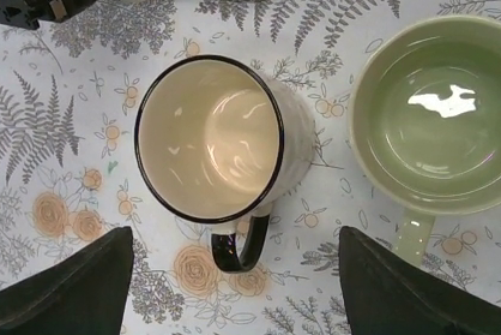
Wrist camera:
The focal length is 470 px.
Operator: Starting at the cream mug @ (223, 135) and applying the offset to the green mug @ (456, 111) twice, on which side of the green mug @ (456, 111) do you land, left or right?
A. right
B. left
Robot: A.
Operator: Would the claim 'the green mug @ (456, 111) sits to the left of the cream mug @ (223, 135) from the camera's view' be a mistake?
A. no
B. yes
Robot: B.
